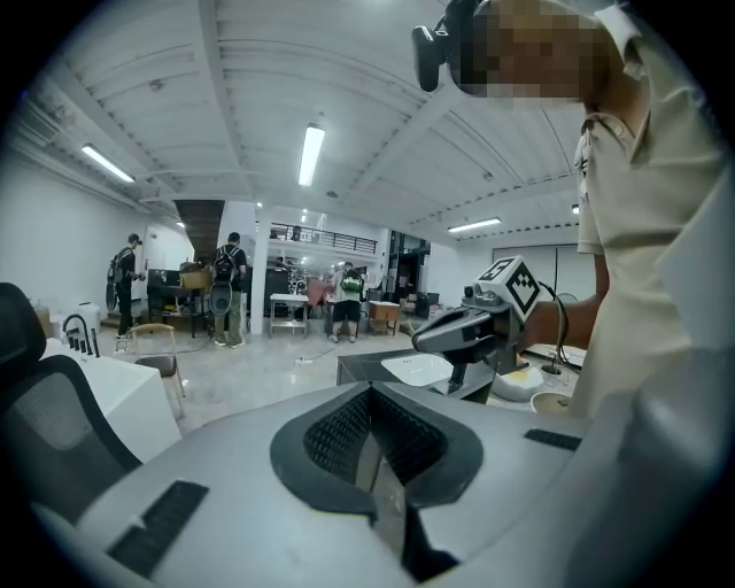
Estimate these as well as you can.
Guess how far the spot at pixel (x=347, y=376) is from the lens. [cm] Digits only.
74.8
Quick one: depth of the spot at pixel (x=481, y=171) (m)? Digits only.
1.834
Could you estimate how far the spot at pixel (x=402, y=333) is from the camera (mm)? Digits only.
4502
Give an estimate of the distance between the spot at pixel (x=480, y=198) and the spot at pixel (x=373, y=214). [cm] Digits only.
226.6
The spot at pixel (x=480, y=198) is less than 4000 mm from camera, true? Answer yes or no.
yes
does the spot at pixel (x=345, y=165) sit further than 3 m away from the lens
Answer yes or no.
no
